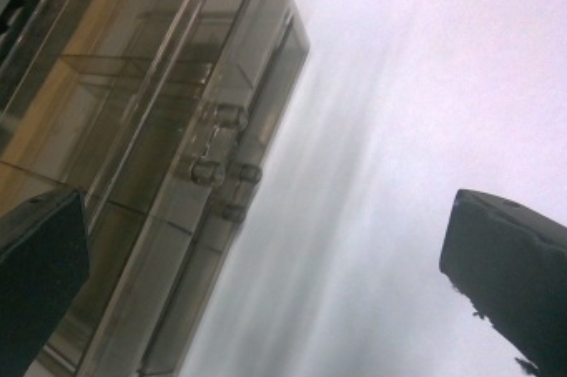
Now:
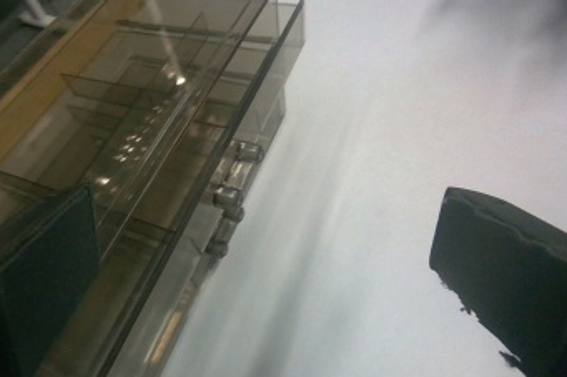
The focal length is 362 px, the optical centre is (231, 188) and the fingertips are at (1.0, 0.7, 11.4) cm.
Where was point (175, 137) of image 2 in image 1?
[143, 113]
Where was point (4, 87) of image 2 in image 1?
[11, 79]
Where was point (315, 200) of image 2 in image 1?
[345, 146]
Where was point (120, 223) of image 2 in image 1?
[105, 206]
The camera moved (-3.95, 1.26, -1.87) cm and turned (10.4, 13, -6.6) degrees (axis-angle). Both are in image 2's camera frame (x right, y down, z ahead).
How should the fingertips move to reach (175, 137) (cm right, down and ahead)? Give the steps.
Match in image 1: (143, 113)
Lens distortion: small
With the camera's turn undone = (143, 113) rotated by (-10.4, -13, 6.6) degrees = (59, 161)
Shift in x = 59 - 175 = -116 px
Pixels from centre = 59 - 231 = -172 px
Depth = (focal length * move right - pixels from centre * move ahead) / shift = (362 * (-3.95) - (-172) * (-1.87)) / (-116) = (-1429.9 - 321.64) / (-116) = -1751.54 / (-116) = 15.1 cm
Right of the camera = (x - centre x) * depth / focal length = (175 - 231) * 15.1 / 362 = -2.3 cm
Down from the camera = (y - centre y) * depth / focal length = (137 - 188) * 15.1 / 362 = -2.1 cm
From the fingertips = (right, down, depth) - fingertips = (-2.3, -2.1, 15.1) - (1.0, 0.7, 11.4) = (-3.3, -2.8, 3.7) cm
Between the fingers? no
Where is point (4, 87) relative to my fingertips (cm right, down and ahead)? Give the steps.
Match in image 1: (11, 79)
Lens distortion: small
With the camera's turn undone = (11, 79) rotated by (-10.4, -13, 6.6) degrees = (-93, 102)
Shift in x = -93 - 4 = -97 px
Pixels from centre = -93 - 231 = -324 px
Depth = (focal length * move right - pixels from centre * move ahead) / shift = (362 * (-3.95) - (-324) * (-1.87)) / (-97) = (-1429.9 - 605.88) / (-97) = -2035.78 / (-97) = 21.0 cm
Right of the camera = (x - centre x) * depth / focal length = (4 - 231) * 21.0 / 362 = -13.2 cm
Down from the camera = (y - centre y) * depth / focal length = (87 - 188) * 21.0 / 362 = -5.9 cm
From the fingertips = (right, down, depth) - fingertips = (-13.2, -5.9, 21.0) - (1.0, 0.7, 11.4) = (-14.2, -6.6, 9.6) cm
Between the fingers? no
